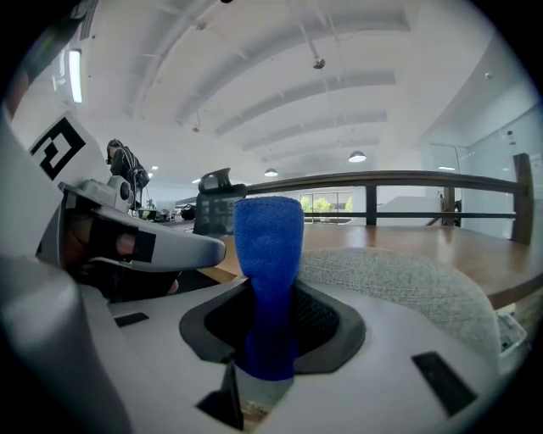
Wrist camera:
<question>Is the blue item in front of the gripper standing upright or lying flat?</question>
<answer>It is upright.</answer>
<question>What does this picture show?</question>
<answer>A wide-angle gripper camera view shows a blue fabric item at the gripper, with a grey rounded surface, a wooden table and a bright room with a white ceiling behind it.</answer>
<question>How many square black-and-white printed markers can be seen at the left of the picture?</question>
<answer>There is one such marker.</answer>
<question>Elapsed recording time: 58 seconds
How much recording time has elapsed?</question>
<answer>58 seconds have elapsed.</answer>
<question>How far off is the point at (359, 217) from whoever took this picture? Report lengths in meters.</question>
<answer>0.62</answer>
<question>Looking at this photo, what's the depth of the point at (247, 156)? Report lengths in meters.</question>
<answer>5.10</answer>
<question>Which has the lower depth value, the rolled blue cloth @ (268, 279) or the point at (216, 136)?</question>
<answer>rolled blue cloth @ (268, 279)</answer>
